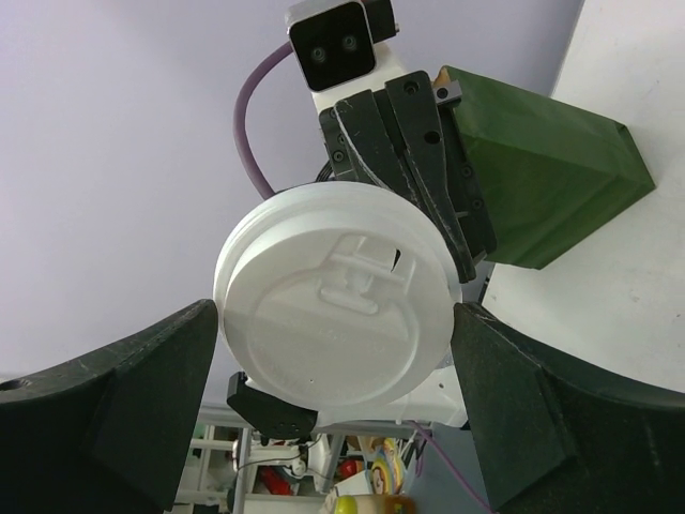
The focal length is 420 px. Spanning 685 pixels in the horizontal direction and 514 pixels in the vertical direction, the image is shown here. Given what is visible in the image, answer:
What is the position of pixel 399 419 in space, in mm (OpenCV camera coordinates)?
(75, 207, 531)

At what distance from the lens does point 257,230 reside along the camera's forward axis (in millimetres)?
130

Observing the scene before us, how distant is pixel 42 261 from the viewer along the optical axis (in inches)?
28.85

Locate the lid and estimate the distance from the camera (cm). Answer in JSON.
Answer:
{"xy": [332, 311], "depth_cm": 13.7}

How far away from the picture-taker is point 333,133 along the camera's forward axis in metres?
0.229

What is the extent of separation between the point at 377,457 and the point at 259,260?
1.138 meters

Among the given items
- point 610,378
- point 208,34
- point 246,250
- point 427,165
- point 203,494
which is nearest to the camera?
point 610,378

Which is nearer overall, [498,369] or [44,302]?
[498,369]

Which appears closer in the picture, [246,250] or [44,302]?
[246,250]

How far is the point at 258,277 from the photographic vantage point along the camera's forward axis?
5.11 inches

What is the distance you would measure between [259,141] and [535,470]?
0.686 metres

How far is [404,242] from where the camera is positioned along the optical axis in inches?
5.02

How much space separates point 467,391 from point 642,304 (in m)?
0.477

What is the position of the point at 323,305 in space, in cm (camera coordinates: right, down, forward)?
(-0.5, 1.6, 13.6)

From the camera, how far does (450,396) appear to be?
52.7cm

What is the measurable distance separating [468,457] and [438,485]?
4.84 inches

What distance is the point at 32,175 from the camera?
2.238 feet

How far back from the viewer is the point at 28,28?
24.11 inches
